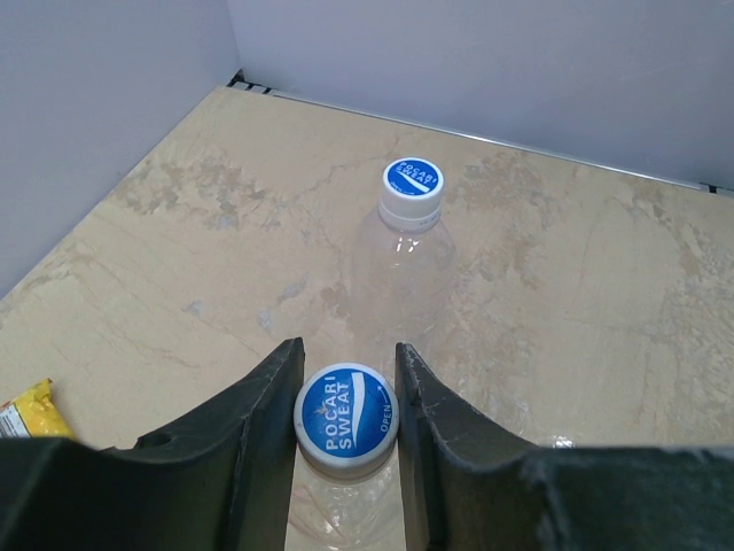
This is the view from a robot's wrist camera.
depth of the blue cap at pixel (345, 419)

I'd estimate 11.9 cm.

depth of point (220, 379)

I'd estimate 37.6 cm.

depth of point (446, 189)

I'd estimate 51.1 cm.

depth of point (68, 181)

I'd estimate 45.9 cm.

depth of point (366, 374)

I'd estimate 12.7 cm.

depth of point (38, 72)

I'd estimate 40.3 cm.

